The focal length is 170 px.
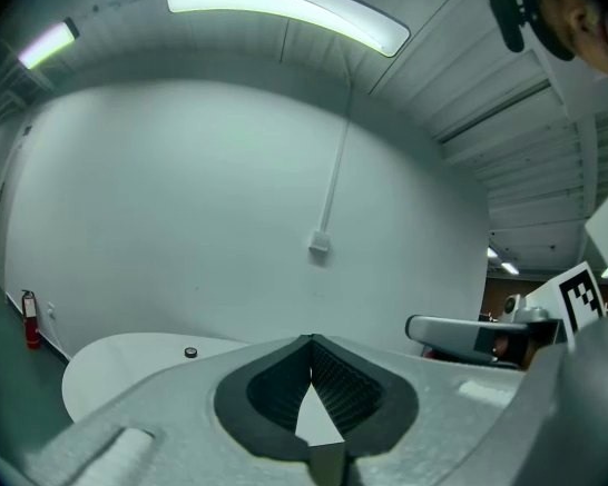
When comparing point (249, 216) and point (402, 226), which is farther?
point (402, 226)

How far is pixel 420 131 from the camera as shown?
3.769ft

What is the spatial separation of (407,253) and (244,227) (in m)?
0.984

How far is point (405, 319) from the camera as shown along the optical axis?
0.943 m

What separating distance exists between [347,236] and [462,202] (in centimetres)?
132.7

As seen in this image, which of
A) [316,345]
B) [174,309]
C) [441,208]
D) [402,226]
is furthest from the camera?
[441,208]

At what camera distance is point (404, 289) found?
0.957 m

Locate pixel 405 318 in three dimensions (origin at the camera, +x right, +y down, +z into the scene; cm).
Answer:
(67.9, 50.3, 94.3)

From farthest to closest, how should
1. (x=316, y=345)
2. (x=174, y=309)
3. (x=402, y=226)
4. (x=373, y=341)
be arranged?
(x=402, y=226) > (x=373, y=341) > (x=174, y=309) > (x=316, y=345)

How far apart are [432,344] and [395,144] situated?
4.499ft

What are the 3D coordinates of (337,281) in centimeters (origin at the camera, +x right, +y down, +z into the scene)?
(18.0, 20.7, 86.3)

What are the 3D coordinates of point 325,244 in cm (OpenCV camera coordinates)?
(10.6, 0.5, 81.4)

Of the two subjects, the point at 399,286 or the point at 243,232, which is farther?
the point at 399,286

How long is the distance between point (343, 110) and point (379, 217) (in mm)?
779

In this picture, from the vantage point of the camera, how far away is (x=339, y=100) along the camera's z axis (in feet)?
3.213

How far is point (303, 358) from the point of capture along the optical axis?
0.311ft

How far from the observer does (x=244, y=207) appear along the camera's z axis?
794 mm

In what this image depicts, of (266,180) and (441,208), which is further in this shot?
(441,208)

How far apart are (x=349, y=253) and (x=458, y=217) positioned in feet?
3.883

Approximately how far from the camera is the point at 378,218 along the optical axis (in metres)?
0.950

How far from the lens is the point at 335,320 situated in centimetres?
84.0

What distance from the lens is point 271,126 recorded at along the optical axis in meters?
0.857
